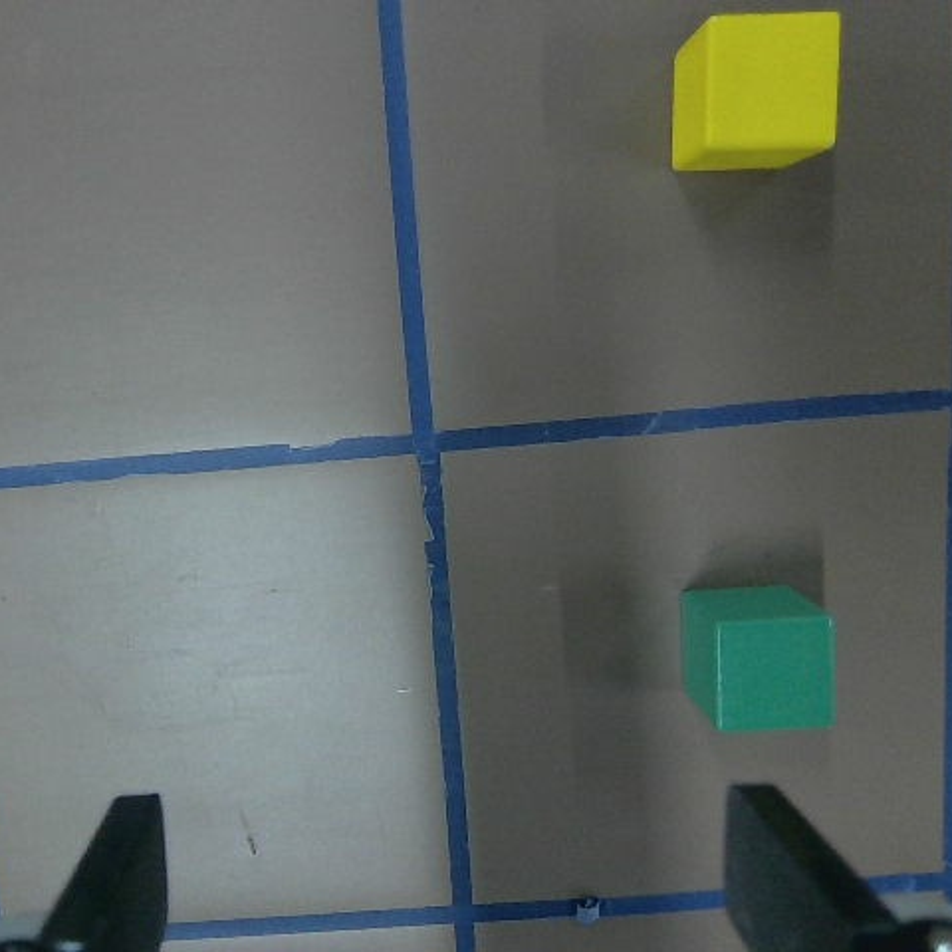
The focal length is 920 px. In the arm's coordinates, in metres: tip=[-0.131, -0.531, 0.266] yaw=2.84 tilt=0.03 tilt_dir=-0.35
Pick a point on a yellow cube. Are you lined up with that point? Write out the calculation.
Yellow cube: pixel (754, 74)
Going straight down, the gripper lands at: (413, 537)
Error right in the image ≈ 0.131 m
Error up in the image ≈ 0.187 m
Image right, in the arm's axes = (cos(yaw), sin(yaw)) = (cos(2.84), sin(2.84)) = (-0.955, 0.297)
Image up, in the arm's axes = (-sin(yaw), cos(yaw)) = (-0.297, -0.955)
Move = error right × image right + error up × image up = 0.131 × (-0.955, 0.297) + 0.187 × (-0.297, -0.955) = (-0.181, -0.140) m
New position = tip + move = (-0.131, -0.531) + (-0.181, -0.140) = (-0.312, -0.671) m
Length of the move = √((-0.181)² + (-0.140)²) = 0.229 m
Lined up (within 0.02 m)? 0.229 ≥ 0.02, so no
